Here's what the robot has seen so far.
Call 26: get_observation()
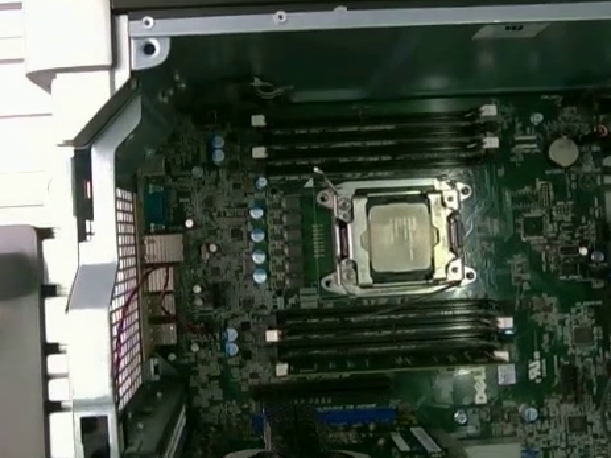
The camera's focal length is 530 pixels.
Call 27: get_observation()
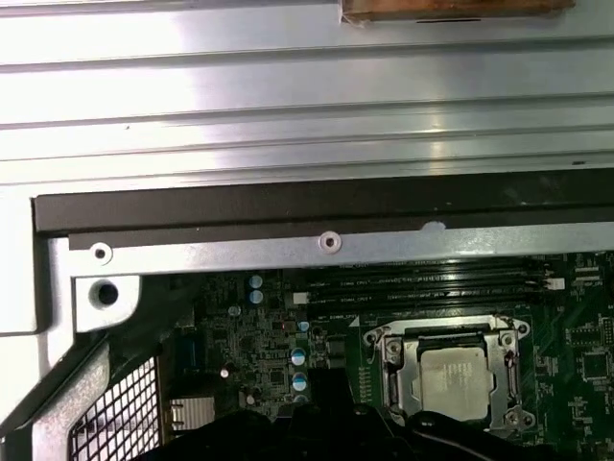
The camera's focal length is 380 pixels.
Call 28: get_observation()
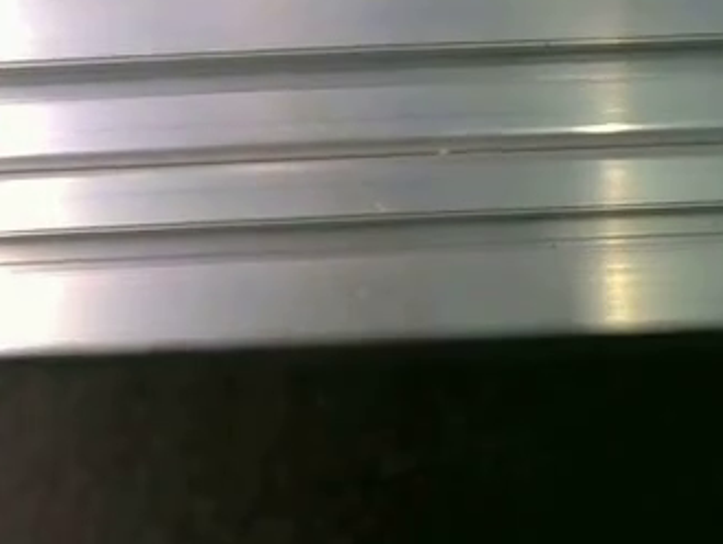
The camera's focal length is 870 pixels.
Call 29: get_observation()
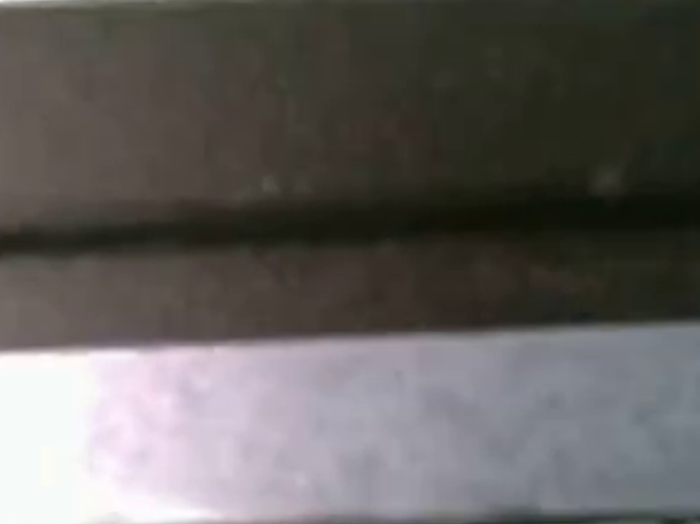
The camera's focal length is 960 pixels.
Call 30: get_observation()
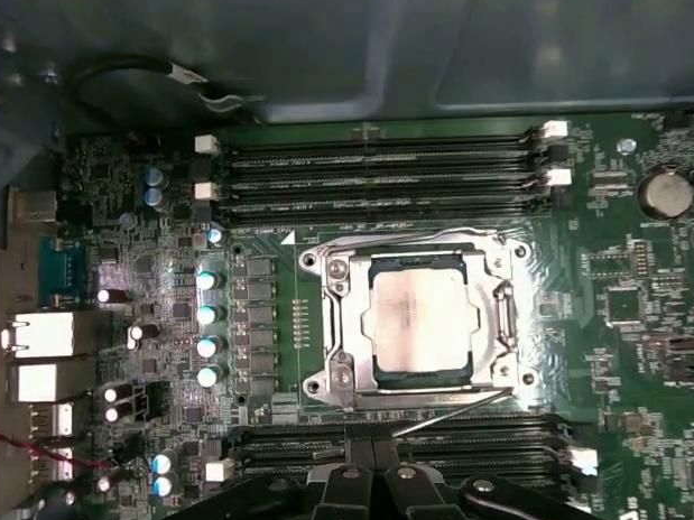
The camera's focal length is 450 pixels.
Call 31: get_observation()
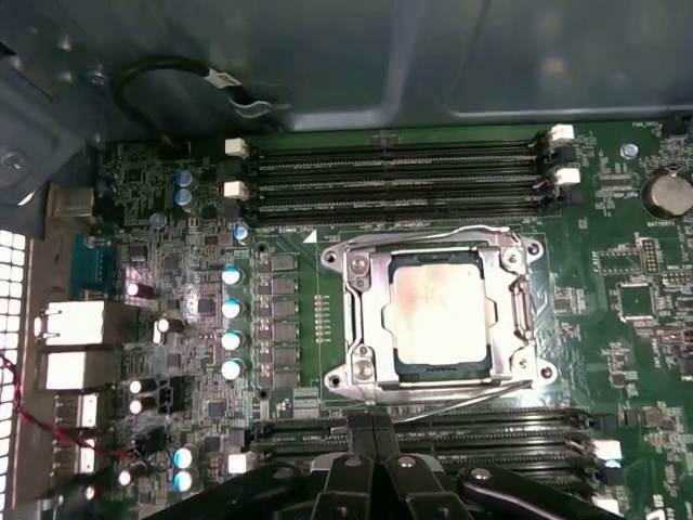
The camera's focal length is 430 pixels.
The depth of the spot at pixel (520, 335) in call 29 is 32 mm.
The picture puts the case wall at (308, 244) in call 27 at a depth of 82 mm.
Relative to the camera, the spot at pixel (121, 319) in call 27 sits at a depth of 84 mm.
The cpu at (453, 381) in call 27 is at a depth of 223 mm.
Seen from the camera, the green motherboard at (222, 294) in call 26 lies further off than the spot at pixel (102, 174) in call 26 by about 137 mm.
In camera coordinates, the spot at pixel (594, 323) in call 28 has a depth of 210 mm.
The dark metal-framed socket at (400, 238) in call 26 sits 343 mm from the camera.
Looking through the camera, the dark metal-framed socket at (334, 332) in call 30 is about 193 mm away.
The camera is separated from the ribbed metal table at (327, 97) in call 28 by 212 mm.
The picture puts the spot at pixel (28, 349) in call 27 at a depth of 83 mm.
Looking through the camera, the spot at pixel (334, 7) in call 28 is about 211 mm away.
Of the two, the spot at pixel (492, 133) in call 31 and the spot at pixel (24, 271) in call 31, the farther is the spot at pixel (492, 133) in call 31.
